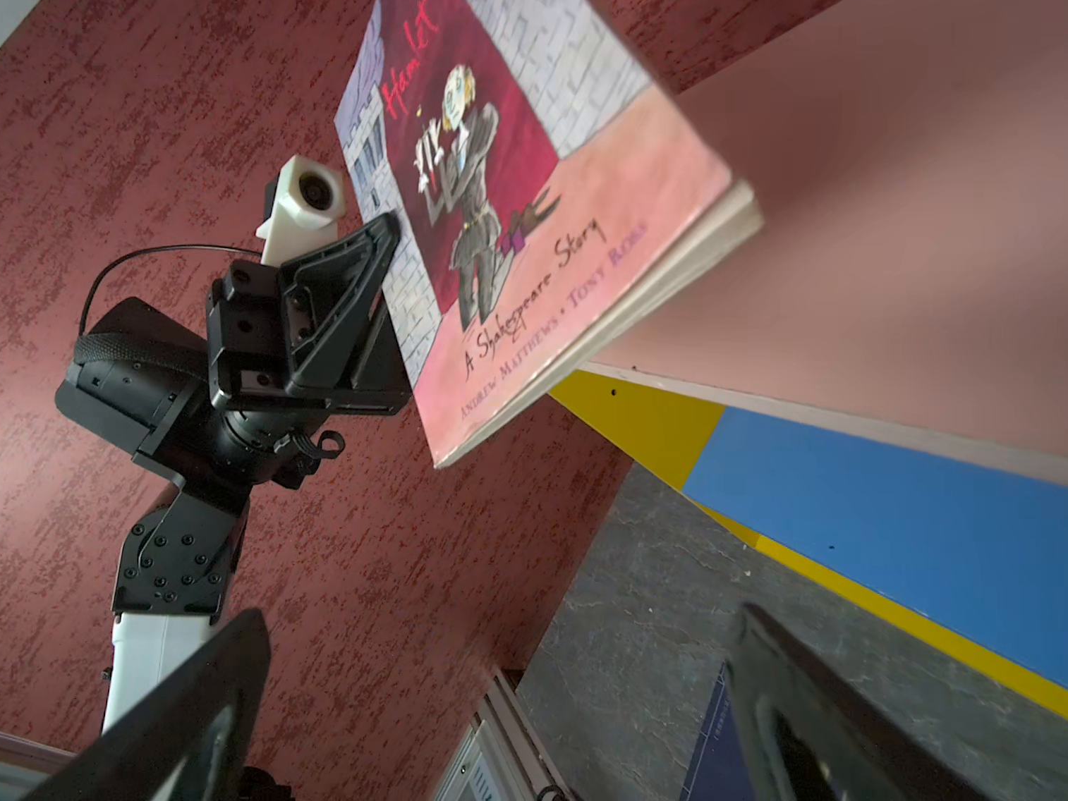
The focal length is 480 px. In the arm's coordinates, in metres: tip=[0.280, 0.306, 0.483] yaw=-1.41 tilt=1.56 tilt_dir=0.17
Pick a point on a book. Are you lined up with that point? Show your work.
Book: at (563, 199)
Going straight down, the gripper lands at: (692, 750)
Offset right in the image ~ 0.065 m (measured in the arm's xy plane; from this camera angle, the point appears left of the landing spot)
Offset up in the image ~ 0.080 m
Image right, in the arm's axes = (cos(yaw), sin(yaw)) = (cos(-1.41), sin(-1.41)) = (0.160, -0.987)
Image up, in the arm's axes = (-sin(yaw), cos(yaw)) = (0.987, 0.160)
Move = offset right * image right + offset up * image up = 0.065 * (0.160, -0.987) + 0.080 * (0.987, 0.160) = (0.089, -0.051) m
New position = tip + move = (0.280, 0.306) + (0.089, -0.051) = (0.369, 0.255) m
Distance to move = sqrt(0.089**2 + (-0.051)**2) = 0.103 m
Lined up (within 0.02 m)? 0.103 >= 0.02, so no
